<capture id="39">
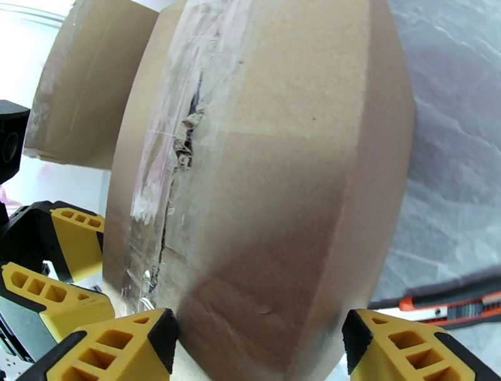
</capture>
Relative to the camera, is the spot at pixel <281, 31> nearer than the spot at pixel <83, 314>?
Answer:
yes
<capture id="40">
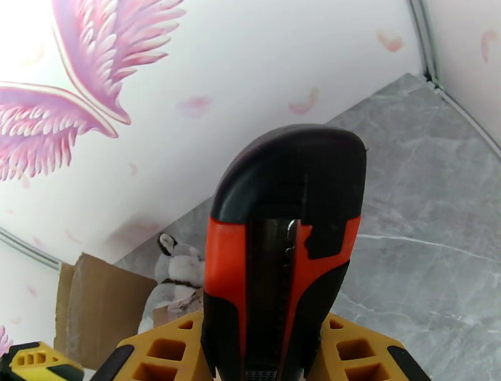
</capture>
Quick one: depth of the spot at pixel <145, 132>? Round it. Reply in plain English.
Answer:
From the lens, the spot at pixel <145, 132> is about 46 centimeters away.
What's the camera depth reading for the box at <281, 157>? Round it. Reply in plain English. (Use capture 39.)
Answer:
The estimated depth of the box at <281, 157> from the camera is 7 centimeters.
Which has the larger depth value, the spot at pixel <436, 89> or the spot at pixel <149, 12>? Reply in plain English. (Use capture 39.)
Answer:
Given the spot at pixel <436, 89> and the spot at pixel <149, 12>, the farther one from the lens is the spot at pixel <149, 12>.
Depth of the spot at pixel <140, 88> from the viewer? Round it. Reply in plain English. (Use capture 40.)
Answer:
The z-distance from the camera to the spot at pixel <140, 88> is 39 centimeters.
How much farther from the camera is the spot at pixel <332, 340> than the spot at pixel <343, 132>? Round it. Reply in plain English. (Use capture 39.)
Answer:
The extra depth of the spot at pixel <332, 340> over the spot at pixel <343, 132> is 3 centimeters.
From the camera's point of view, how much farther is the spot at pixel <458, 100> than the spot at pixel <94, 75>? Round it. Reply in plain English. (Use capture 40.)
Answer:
The depth gap between the spot at pixel <94, 75> and the farther spot at pixel <458, 100> is 6 centimeters.
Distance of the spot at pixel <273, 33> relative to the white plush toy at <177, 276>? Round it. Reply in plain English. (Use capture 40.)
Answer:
The distance of the white plush toy at <177, 276> from the spot at pixel <273, 33> is about 45 centimeters.
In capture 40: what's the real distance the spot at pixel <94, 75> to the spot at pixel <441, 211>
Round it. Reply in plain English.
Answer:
A string stretched from the spot at pixel <94, 75> to the spot at pixel <441, 211> would measure 60 centimeters.
